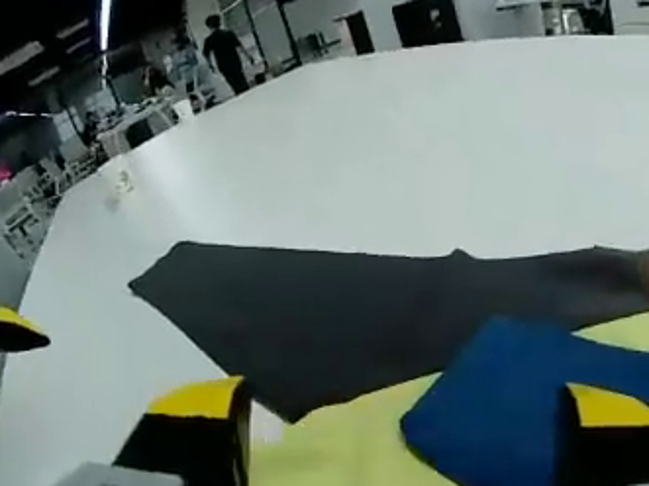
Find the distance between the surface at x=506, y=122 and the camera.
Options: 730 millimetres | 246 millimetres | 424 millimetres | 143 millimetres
424 millimetres
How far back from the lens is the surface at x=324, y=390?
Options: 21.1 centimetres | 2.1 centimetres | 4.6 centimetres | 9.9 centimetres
21.1 centimetres
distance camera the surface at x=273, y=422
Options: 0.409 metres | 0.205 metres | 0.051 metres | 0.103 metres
0.205 metres
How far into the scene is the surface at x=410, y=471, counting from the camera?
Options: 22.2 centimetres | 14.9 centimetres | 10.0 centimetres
14.9 centimetres
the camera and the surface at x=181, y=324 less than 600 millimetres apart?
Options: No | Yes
Yes
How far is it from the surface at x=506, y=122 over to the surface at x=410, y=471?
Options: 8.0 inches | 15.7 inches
15.7 inches
